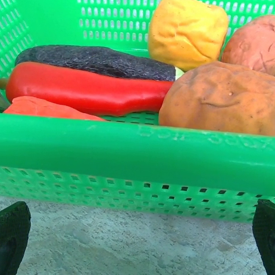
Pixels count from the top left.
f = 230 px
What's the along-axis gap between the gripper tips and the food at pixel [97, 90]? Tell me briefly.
About 10.5 centimetres along the axis.
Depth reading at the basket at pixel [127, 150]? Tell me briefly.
8.2 centimetres or so.
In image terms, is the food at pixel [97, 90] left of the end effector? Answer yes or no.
Yes.
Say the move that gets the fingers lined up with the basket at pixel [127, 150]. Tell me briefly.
Approximately 0.5 centimetres to the left and 3.0 centimetres up.
